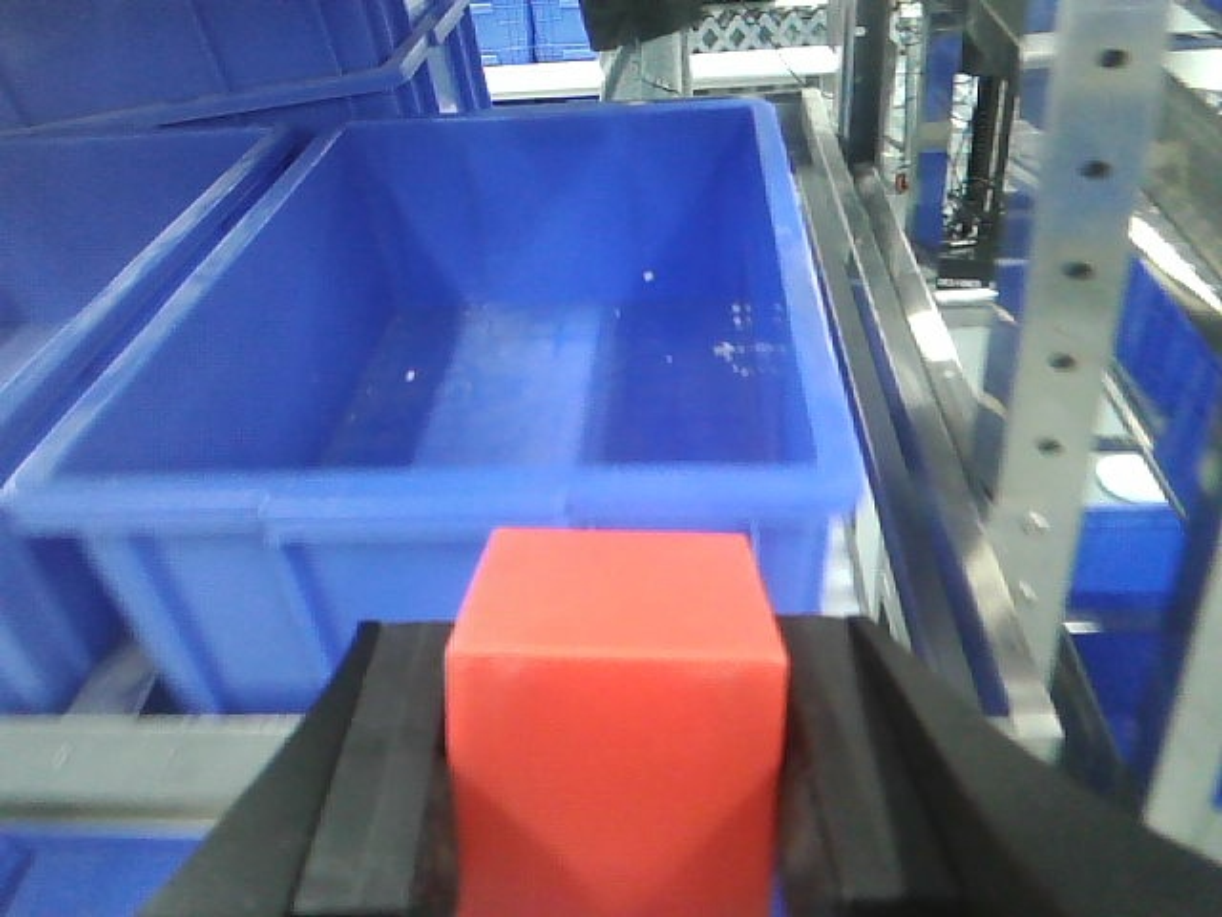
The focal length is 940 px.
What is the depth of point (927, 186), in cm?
107.4
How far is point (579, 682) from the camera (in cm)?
8.9
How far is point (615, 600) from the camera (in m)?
0.098
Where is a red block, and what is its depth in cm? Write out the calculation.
Position in the image: (615, 719)
Endpoints: (445, 723), (785, 723)
Size in the image = 785 − 445 = 340 px
True size ≈ 3.3 cm
Depth = focal length × true size ÷ size in the image = 940 × 3.3 ÷ 340 = 9.1 cm
